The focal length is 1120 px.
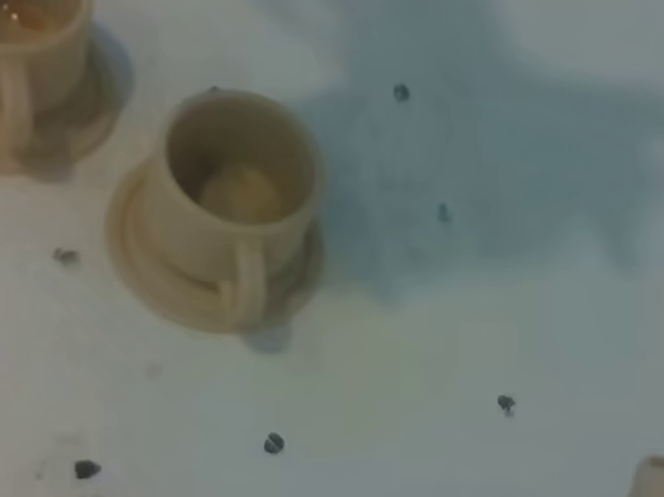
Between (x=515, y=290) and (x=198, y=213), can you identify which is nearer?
(x=198, y=213)

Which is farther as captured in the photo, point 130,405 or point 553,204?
point 553,204

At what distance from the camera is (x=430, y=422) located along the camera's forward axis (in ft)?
1.216

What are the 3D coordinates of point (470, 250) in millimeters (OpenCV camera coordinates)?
(51, 1, 414)

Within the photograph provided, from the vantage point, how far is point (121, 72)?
0.411 metres

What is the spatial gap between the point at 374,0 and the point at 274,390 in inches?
7.33

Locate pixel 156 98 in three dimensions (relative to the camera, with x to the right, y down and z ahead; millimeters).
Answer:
(-63, -54, 409)

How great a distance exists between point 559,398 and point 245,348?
11.3 centimetres

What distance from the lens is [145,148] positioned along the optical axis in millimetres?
396

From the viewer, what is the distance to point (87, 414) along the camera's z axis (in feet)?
1.113

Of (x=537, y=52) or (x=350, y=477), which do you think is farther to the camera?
(x=537, y=52)

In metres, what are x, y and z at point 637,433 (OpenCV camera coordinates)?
(0.108, 0.065, 0.393)

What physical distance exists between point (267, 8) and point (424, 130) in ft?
0.258

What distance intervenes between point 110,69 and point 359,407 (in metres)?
0.152

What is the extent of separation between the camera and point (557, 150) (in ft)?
1.489

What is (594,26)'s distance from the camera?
1.637 ft

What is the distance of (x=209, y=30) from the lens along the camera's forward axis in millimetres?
433

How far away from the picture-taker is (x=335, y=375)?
0.370 metres

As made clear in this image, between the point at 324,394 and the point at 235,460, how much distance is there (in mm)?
38

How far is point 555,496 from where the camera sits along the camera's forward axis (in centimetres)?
36.9

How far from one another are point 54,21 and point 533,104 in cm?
19.3
